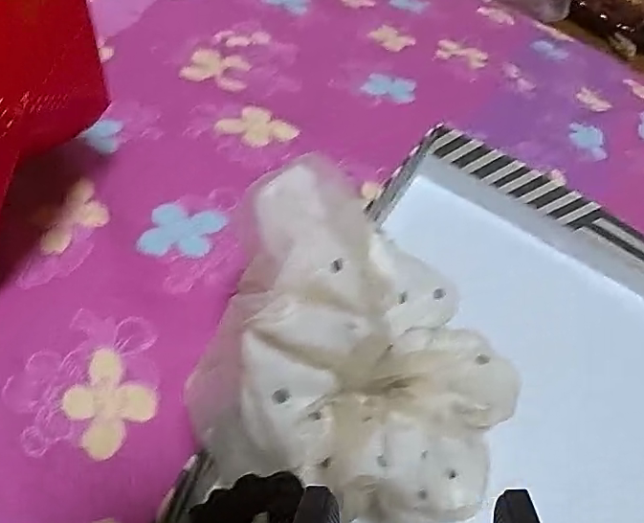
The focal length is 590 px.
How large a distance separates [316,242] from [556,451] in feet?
0.46

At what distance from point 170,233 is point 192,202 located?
2.4cm

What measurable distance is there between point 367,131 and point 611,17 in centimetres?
55.6

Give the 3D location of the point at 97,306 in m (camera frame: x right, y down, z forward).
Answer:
(-0.094, 0.015, 0.234)

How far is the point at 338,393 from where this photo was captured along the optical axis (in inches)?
6.90

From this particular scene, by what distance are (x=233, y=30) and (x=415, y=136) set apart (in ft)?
0.52

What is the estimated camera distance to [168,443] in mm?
201

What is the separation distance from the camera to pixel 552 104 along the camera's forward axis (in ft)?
1.46

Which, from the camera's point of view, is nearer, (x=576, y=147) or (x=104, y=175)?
(x=104, y=175)

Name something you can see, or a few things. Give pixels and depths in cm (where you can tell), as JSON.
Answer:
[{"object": "white tray", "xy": [622, 355], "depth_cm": 26.8}, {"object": "cream scrunchie", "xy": [364, 384], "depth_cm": 18.4}, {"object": "black hair tie", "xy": [244, 513]}]

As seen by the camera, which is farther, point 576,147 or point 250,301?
point 576,147

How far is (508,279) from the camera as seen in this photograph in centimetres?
28.8

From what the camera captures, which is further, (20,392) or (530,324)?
(530,324)

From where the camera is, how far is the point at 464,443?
0.629 ft

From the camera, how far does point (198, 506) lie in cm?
17.1

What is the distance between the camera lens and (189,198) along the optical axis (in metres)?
0.29

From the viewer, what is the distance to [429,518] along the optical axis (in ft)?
0.62

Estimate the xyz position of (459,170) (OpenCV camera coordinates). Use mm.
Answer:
(74, -51, 315)
